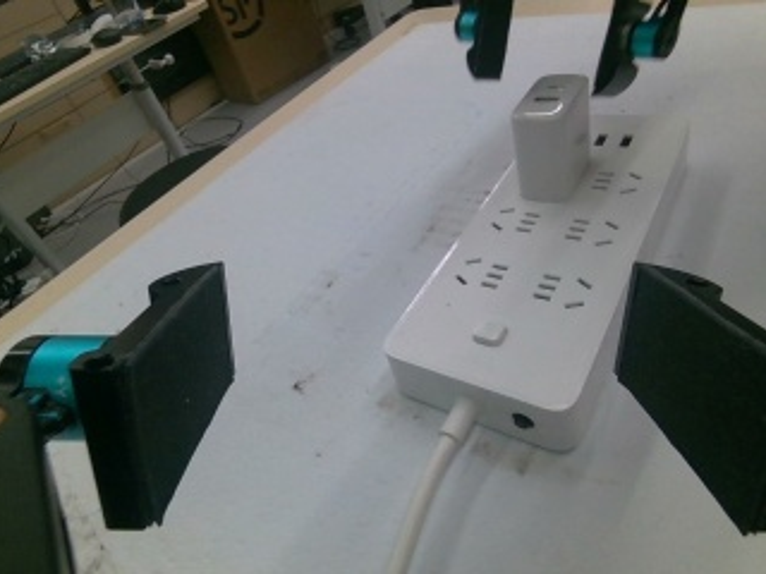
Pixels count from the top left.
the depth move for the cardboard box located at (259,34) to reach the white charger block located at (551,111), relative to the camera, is closer
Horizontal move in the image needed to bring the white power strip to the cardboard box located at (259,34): left.
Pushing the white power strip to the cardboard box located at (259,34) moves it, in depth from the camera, farther
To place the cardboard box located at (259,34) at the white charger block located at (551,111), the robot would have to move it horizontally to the right in the image.
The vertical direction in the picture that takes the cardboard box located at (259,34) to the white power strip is down.
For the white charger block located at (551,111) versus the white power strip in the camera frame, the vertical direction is up.
